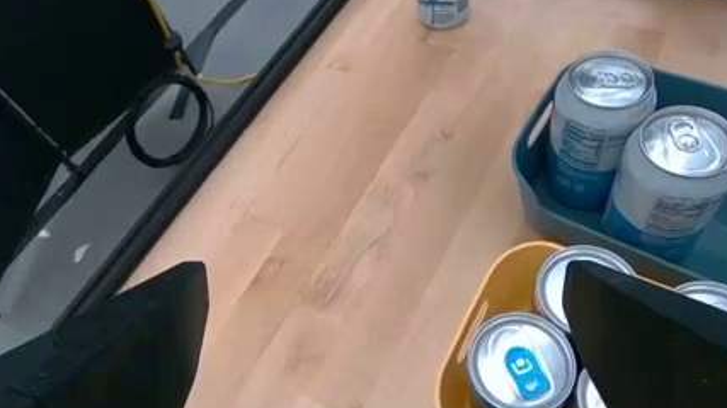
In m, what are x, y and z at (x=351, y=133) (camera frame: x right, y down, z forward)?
(-0.013, -0.071, 0.554)

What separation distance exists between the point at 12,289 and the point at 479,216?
1666mm

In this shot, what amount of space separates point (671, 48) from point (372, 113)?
0.298 meters

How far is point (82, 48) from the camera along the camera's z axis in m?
1.477

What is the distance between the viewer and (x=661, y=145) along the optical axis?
343 mm

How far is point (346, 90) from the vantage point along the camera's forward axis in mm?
586

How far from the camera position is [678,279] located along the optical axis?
1.250ft

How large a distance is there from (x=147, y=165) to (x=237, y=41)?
66.9 cm

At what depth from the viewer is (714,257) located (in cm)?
42.2

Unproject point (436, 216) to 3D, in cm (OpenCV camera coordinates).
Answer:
(6.3, 1.1, 48.6)

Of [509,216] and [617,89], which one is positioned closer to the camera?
[617,89]

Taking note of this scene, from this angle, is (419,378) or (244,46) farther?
(244,46)

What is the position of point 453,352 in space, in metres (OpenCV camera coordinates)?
(0.055, 0.091, 0.340)

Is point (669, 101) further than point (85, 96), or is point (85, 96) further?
point (85, 96)

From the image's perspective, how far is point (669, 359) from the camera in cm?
8.3

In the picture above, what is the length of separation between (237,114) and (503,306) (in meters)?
0.338

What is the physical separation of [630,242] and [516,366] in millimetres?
173

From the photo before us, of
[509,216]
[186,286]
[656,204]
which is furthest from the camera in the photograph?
[509,216]

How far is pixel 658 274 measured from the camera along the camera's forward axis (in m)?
0.387

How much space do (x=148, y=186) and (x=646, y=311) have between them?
1822 mm

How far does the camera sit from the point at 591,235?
0.400 meters

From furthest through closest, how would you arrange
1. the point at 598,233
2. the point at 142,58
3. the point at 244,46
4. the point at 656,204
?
the point at 244,46
the point at 142,58
the point at 598,233
the point at 656,204

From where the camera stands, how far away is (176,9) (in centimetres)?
225.2
